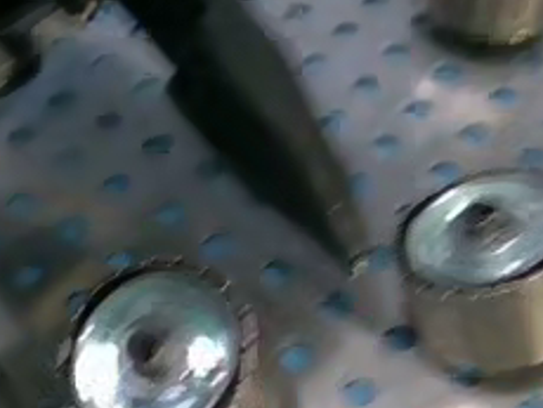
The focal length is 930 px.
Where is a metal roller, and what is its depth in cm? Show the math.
Pixel: (496, 267)
Endpoints: (480, 173), (515, 368)
Size in pixels = √((515 − 480)² + (368 − 173)²) = 198 px
True size ≈ 3.9 cm
Distance = focal length × true size / size in pixels = 930 × 3.9 / 198 = 18.3 cm
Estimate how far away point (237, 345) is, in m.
0.161
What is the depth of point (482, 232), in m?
0.174
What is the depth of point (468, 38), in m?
0.235
